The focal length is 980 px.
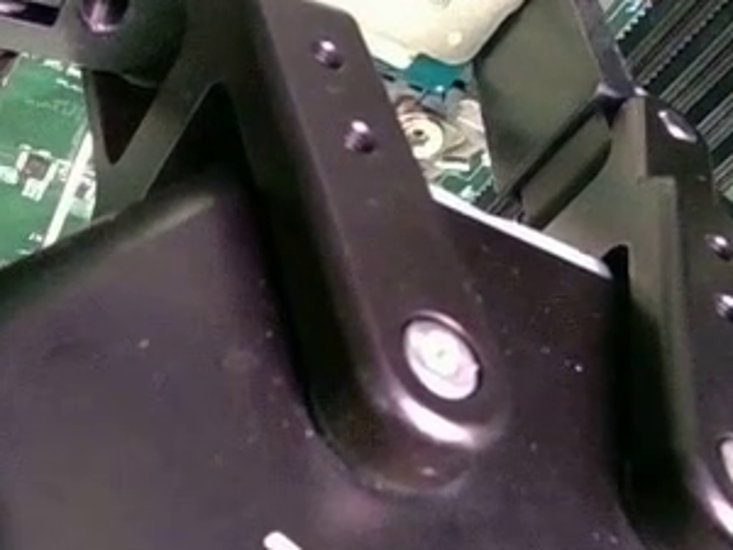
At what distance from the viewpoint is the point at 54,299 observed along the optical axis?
59mm

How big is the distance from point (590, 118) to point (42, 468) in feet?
0.272

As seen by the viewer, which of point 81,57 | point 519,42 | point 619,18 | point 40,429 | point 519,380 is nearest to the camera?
point 40,429

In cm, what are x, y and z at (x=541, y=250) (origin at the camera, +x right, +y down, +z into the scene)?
(1.6, -0.2, 8.9)

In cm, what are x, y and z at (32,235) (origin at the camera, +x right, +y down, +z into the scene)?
(-6.7, -0.8, 19.1)

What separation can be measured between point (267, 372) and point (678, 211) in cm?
5.0

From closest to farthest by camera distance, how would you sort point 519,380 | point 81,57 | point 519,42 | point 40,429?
point 40,429, point 519,380, point 81,57, point 519,42

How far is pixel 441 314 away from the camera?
0.067 meters

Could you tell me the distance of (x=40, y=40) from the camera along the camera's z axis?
98 mm

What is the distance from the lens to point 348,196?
70 millimetres

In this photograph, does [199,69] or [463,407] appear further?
[199,69]

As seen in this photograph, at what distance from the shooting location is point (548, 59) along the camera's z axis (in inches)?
4.96

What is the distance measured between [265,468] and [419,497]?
0.010m

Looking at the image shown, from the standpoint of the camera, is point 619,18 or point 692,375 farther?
point 619,18

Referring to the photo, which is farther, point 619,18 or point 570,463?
point 619,18

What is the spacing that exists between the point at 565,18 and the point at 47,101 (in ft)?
0.301

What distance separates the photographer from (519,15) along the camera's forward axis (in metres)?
0.135

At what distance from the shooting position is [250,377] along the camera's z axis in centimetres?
6.3

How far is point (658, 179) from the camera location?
100mm

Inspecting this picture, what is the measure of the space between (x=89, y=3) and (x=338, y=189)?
46mm

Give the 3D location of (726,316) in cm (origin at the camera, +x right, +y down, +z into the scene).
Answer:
(3.1, 0.4, 8.7)

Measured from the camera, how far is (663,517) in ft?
0.229
